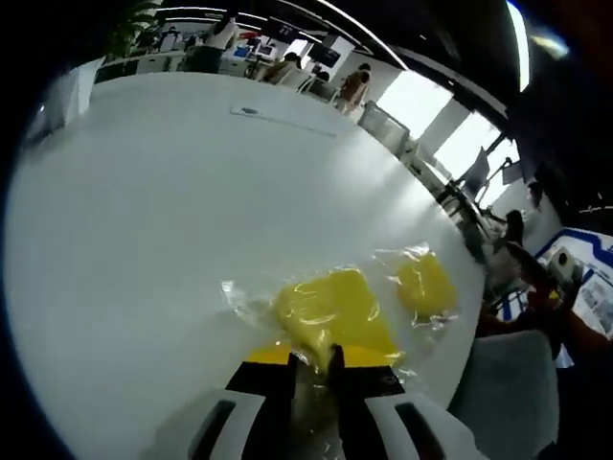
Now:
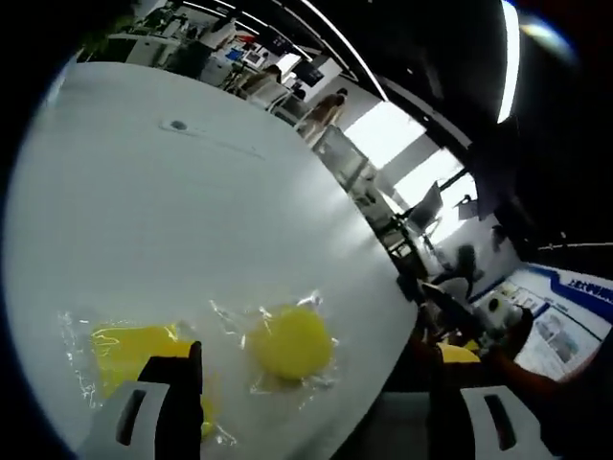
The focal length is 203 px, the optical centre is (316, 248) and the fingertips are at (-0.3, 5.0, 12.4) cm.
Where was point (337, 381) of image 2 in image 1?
[456, 318]
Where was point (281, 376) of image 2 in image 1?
[423, 311]
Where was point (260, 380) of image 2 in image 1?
[416, 316]
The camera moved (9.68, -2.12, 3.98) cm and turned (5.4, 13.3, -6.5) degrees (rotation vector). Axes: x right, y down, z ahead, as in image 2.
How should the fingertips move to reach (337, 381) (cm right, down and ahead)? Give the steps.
Match in image 1: (456, 318)
Lens distortion: too large to triangulate
Estimated depth ~ 22.1 cm
Right of the camera ~ 2.7 cm
Down from the camera ~ 17.3 cm
Offset = (right, down, depth) - fingertips = (2.7, 17.3, 22.1) - (-0.3, 5.0, 12.4) = (3.0, 12.3, 9.7) cm
Would closing now pinch that exact spot? no
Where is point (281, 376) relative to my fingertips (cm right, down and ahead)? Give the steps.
Match in image 1: (423, 311)
Lens distortion: too large to triangulate
Estimated depth ~ 17.7 cm
Right of the camera ~ -3.7 cm
Down from the camera ~ 13.1 cm
Offset = (right, down, depth) - fingertips = (-3.7, 13.1, 17.7) - (-0.3, 5.0, 12.4) = (-3.4, 8.1, 5.3) cm
Would closing now pinch that exact spot? no
